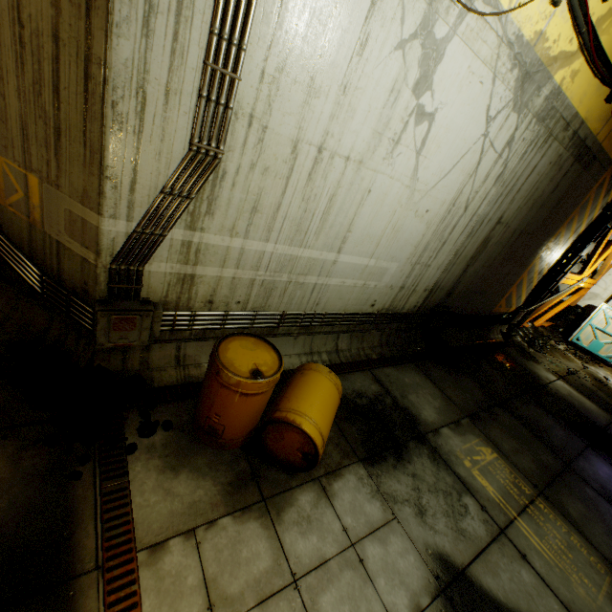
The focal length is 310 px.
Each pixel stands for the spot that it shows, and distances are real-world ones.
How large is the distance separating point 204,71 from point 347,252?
289cm

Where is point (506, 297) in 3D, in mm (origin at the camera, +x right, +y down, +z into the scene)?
(6005, -244, 9172)

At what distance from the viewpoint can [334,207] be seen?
162 inches

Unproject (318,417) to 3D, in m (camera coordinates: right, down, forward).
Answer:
(0.15, 1.31, 3.59)

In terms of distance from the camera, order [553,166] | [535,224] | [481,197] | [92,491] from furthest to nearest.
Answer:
[535,224]
[553,166]
[481,197]
[92,491]

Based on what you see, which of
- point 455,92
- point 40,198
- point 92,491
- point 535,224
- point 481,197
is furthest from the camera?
point 535,224

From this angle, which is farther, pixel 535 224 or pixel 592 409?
pixel 592 409

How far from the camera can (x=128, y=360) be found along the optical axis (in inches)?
155

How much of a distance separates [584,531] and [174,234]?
7.23m

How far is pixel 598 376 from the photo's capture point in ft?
36.3

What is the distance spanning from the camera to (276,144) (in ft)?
10.7

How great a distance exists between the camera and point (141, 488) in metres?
3.01

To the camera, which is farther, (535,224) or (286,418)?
(535,224)

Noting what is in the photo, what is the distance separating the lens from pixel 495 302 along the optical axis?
899cm

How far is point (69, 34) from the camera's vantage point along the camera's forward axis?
7.74 ft

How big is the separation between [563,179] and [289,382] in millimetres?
7283

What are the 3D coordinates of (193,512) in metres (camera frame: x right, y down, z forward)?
(-1.10, 2.02, 3.01)

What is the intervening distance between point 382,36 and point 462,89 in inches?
59.3

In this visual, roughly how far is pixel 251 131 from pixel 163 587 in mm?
4123

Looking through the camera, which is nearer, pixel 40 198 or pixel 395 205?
pixel 40 198

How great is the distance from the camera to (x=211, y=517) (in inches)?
119

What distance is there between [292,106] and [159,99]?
125cm

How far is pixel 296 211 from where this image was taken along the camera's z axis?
3.87m
